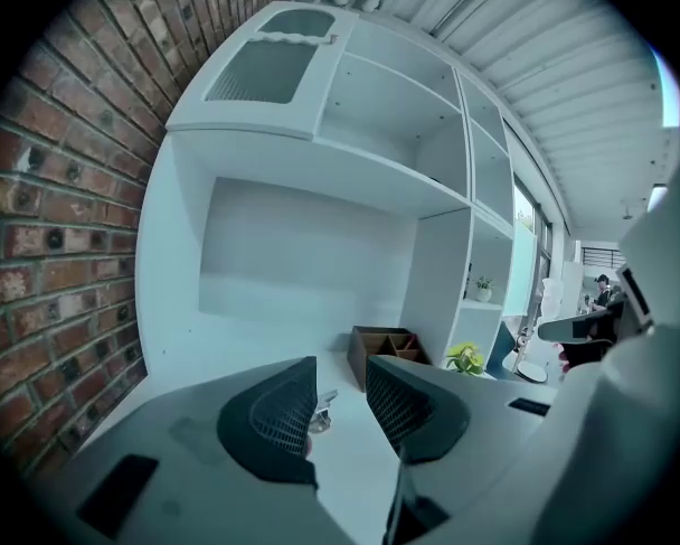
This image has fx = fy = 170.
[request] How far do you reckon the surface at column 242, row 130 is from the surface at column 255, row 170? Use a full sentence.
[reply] distance from the surface at column 242, row 130 to the surface at column 255, row 170 is roughly 16 cm
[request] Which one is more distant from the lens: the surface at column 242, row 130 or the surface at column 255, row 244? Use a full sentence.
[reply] Out of the surface at column 242, row 130 and the surface at column 255, row 244, the one further from the camera is the surface at column 255, row 244.
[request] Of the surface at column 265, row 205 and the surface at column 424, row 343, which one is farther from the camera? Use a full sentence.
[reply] Looking at the surface at column 424, row 343 and the surface at column 265, row 205, the one further back is the surface at column 265, row 205.
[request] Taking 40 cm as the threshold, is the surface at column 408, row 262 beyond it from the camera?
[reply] Yep
